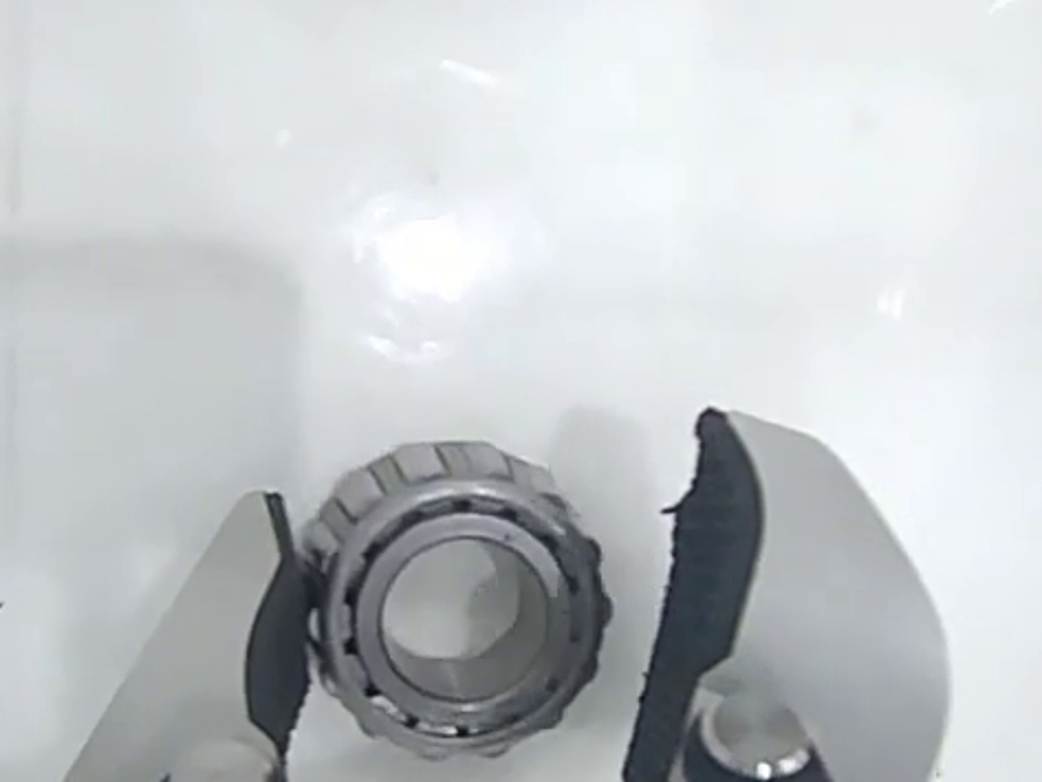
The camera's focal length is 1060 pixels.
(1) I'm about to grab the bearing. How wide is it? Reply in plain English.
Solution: The width across the bearing works out to 1.3 inches.
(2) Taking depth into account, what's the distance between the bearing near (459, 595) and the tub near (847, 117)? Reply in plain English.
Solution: The direct distance between the bearing and the tub works out to 3.1 inches.
